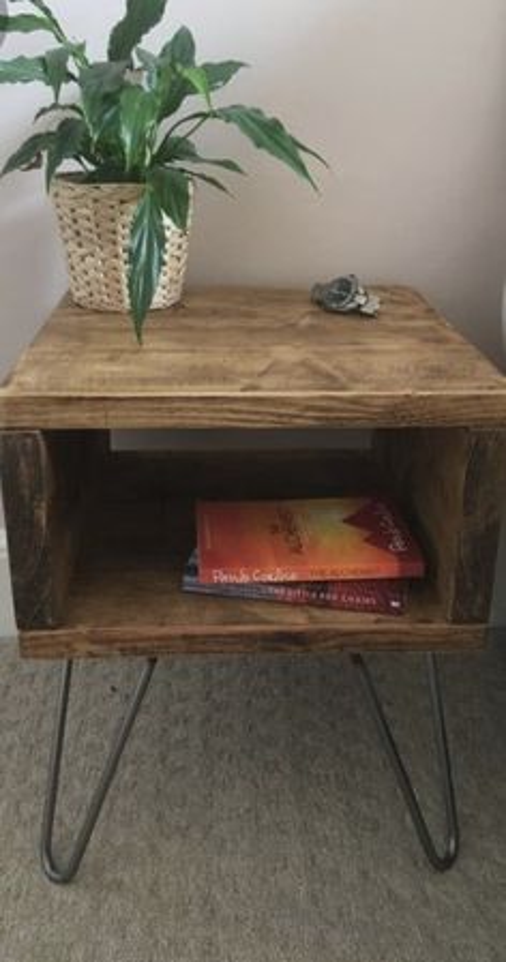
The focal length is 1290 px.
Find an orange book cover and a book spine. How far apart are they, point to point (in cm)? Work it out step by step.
Orange book cover: pixel (305, 540), depth ≈ 117.1 cm
Book spine: pixel (309, 573), depth ≈ 112.7 cm
Gap across the image ≈ 2.6 cm
Depth gap = 117.1 - 112.7 = 4.4 cm
Straight-line distance = √(gap across the image² + depth gap²) = √(2.6² + 4.4²) = 5.1 cm
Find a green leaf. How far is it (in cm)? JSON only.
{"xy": [144, 256], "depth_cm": 108.7}
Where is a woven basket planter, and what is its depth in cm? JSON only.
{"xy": [110, 245], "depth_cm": 120.9}
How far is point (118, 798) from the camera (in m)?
1.305
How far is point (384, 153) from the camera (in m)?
1.380
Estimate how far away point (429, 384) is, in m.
1.058
